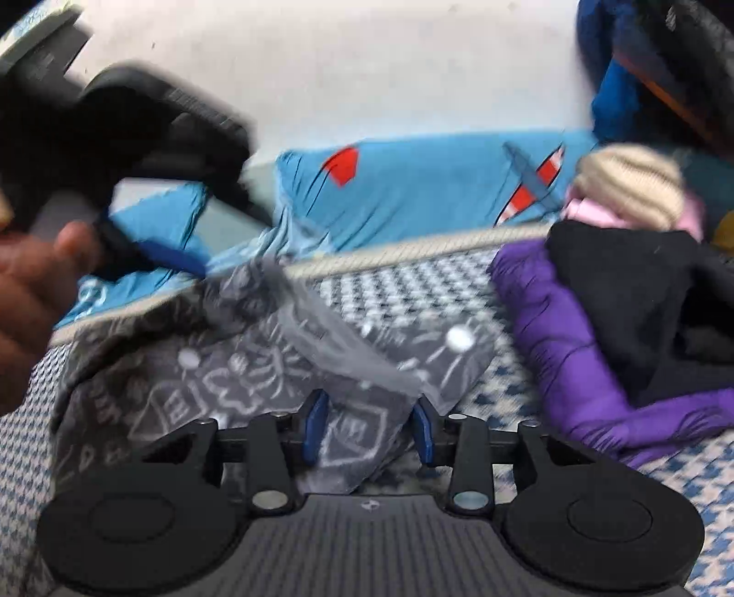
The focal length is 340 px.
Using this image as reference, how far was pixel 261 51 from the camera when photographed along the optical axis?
439 mm

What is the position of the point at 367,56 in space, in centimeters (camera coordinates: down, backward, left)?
(-45.2, -46.5, 0.2)

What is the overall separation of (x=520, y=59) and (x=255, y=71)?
0.501m

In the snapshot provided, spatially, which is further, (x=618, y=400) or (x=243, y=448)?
(x=618, y=400)

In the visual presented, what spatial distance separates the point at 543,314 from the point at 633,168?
352mm

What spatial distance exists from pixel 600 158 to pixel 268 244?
1.721ft

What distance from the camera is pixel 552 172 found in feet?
1.611

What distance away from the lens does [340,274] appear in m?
0.460

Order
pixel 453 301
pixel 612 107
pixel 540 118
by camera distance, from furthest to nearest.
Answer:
1. pixel 540 118
2. pixel 612 107
3. pixel 453 301

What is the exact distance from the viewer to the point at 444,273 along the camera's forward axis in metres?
0.410

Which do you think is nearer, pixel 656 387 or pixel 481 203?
pixel 656 387

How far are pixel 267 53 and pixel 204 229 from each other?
33.1 centimetres

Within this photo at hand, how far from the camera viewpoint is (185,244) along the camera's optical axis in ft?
1.528

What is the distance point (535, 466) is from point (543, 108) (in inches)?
28.05

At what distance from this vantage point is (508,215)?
1.636 ft

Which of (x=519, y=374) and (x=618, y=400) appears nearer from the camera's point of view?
(x=618, y=400)

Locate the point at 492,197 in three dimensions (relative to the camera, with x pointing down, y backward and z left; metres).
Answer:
(-0.190, -0.494, -0.195)

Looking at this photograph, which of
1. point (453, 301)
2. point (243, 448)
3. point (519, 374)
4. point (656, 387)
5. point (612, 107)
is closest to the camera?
point (243, 448)

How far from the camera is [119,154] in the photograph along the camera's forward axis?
11.1 centimetres

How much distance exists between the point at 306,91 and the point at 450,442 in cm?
59.1

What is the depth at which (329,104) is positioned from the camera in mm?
498

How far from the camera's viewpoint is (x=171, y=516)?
4.5cm

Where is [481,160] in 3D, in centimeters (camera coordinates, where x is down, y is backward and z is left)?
(-25.1, -48.6, -18.0)
